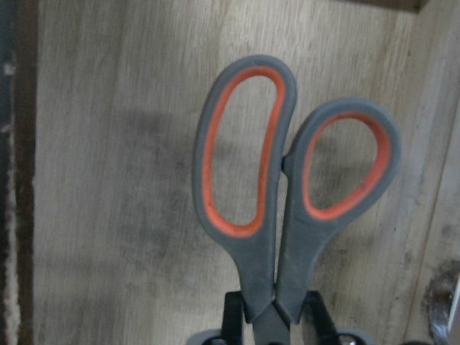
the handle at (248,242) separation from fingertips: 1.7 inches
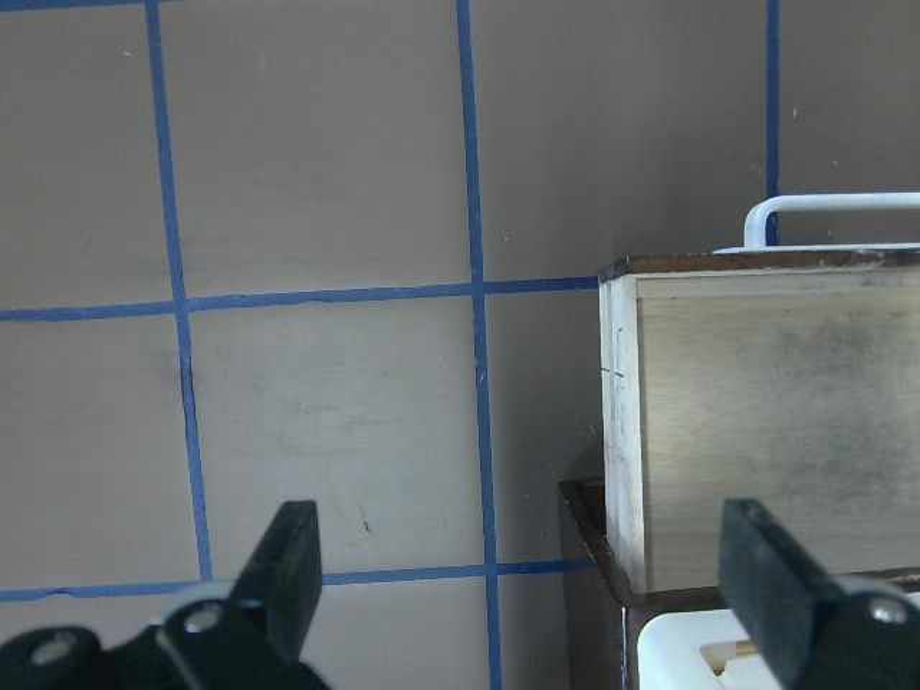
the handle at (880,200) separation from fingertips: 13.7 inches
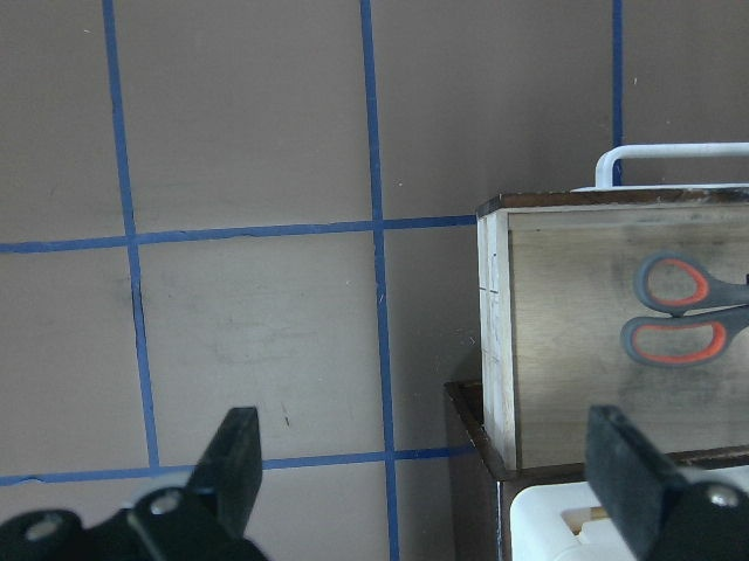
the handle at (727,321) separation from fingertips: 14.9 inches
